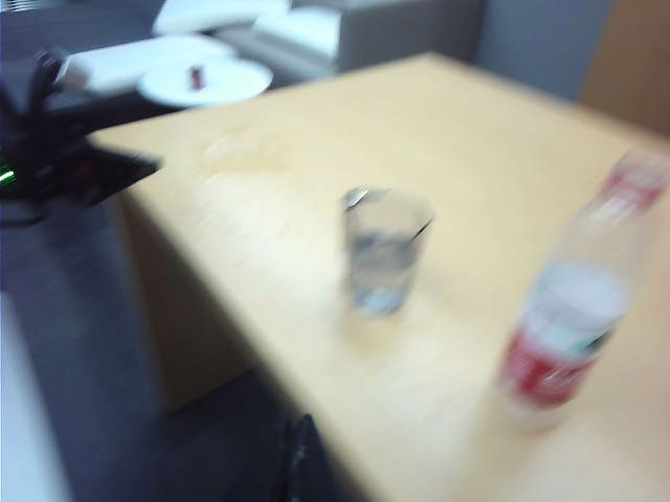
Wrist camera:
Operator: Work out how far the spot at (572, 252) is from the camera's viewpoint. Give it in centimetres.
Robot: 31.2 cm
Operator: Let me check the distance from the spot at (611, 208) to the spot at (651, 48). Give it in centimetres.
Robot: 138.2 cm
Operator: What depth would a depth sensor at the camera report for the spot at (327, 304)? Give it in centimetres.
Robot: 50.2 cm
Operator: farther from camera: the spot at (152, 143) or the spot at (611, 208)?
Robot: the spot at (152, 143)
Operator: Calculate the distance from the spot at (572, 252) to the spot at (327, 304). Give it in centimetres.
Robot: 25.8 cm
Operator: I'd like the distance from the camera to the spot at (651, 48). Give it in centimetres.
Robot: 134.4 cm
Operator: Let me check the distance from the spot at (335, 195) to the spot at (152, 143). Give it in centimetres.
Robot: 31.9 cm
Operator: Distance of the spot at (600, 261) from the lens? Give it in centimetres.
Robot: 30.2 cm
